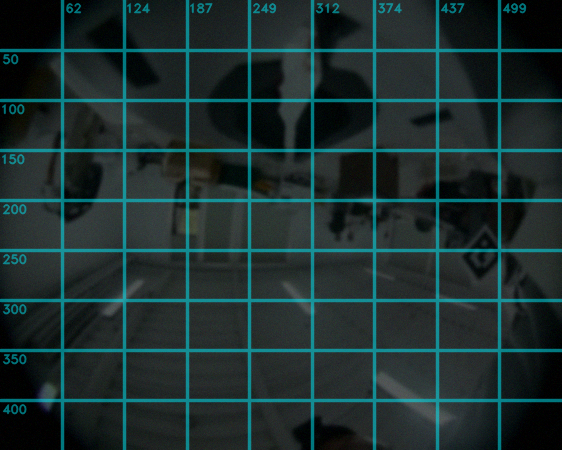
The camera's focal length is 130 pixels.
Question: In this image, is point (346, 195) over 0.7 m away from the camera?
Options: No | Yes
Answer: Yes

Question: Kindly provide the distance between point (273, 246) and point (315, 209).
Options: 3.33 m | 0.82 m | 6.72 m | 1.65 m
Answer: 1.65 m

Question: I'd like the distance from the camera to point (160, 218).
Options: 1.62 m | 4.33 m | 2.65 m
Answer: 2.65 m

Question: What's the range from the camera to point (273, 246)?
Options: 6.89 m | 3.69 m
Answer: 3.69 m

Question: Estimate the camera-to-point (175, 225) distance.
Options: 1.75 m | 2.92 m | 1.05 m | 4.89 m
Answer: 2.92 m

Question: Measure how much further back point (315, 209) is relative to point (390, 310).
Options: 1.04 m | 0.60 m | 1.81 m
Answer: 1.81 m

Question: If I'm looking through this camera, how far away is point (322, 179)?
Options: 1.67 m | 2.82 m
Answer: 2.82 m

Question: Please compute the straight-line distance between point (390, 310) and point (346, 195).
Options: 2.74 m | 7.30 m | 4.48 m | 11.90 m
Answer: 2.74 m

